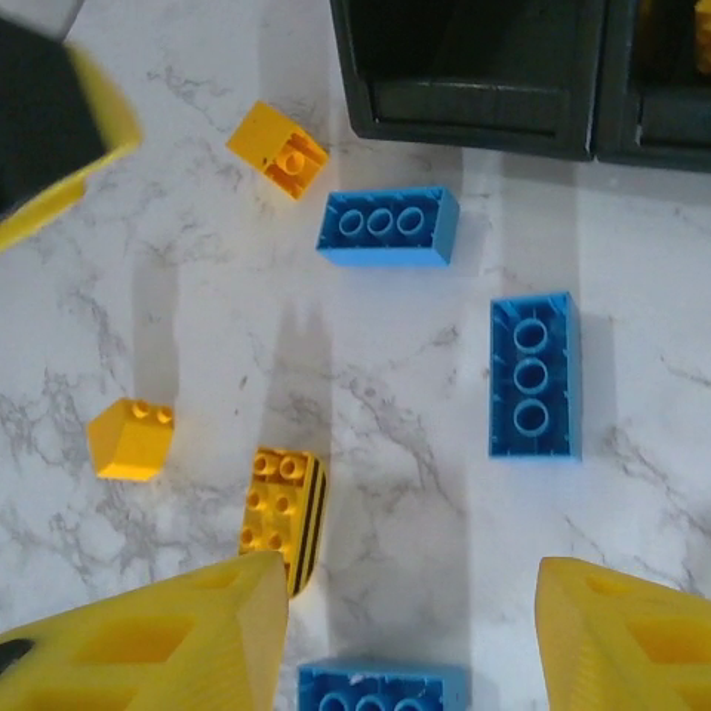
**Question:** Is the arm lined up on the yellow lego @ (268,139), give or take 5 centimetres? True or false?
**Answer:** False

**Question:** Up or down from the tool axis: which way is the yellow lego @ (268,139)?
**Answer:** Up

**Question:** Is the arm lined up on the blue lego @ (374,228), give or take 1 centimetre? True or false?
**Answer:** False

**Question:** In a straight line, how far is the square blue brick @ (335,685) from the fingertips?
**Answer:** 16.3 centimetres

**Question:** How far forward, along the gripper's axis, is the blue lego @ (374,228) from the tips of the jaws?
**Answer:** 20.6 centimetres

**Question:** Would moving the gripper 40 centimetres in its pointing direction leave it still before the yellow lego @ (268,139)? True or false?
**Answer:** False

